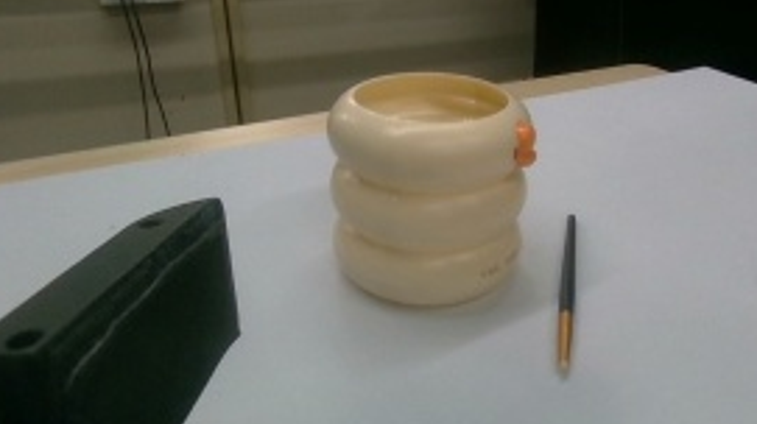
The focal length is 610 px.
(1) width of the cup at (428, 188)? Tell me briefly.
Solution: About 0.098 meters.
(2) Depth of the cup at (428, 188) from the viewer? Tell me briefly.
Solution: About 0.275 meters from the camera.
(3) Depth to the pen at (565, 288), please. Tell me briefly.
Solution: About 0.323 meters.
